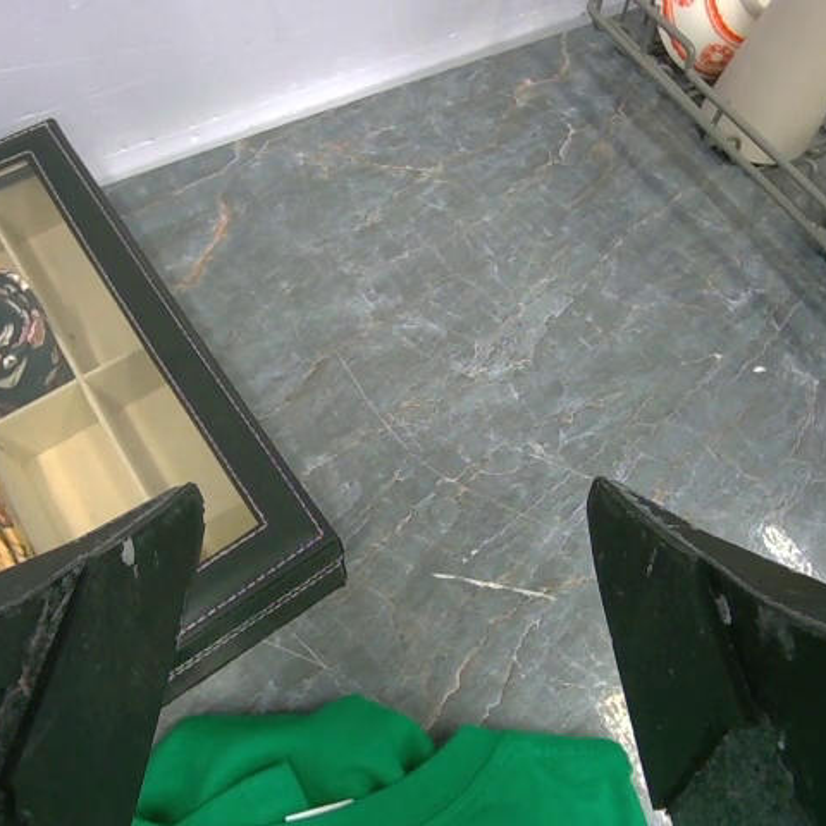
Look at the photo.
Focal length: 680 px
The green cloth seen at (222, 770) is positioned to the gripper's left.
